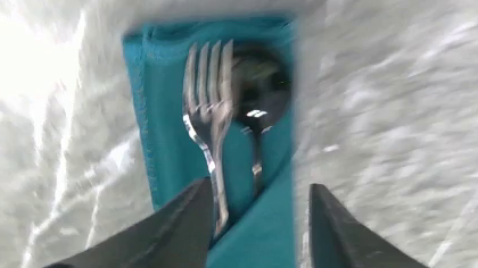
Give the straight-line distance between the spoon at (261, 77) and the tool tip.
~3.3 in

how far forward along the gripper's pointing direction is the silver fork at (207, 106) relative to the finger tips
~2.7 in

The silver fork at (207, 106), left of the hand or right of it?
left

